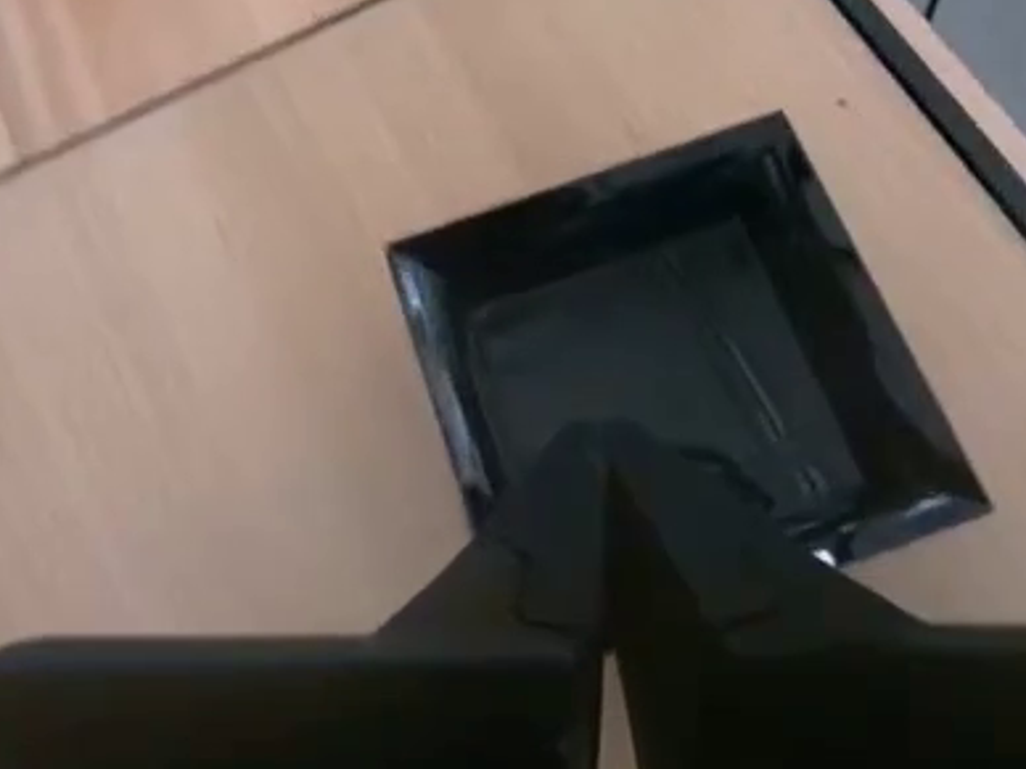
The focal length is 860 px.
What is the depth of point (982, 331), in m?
0.138
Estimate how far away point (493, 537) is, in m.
0.072
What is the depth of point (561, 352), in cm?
13.3
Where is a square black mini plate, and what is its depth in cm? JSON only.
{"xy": [702, 331], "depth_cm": 13.2}
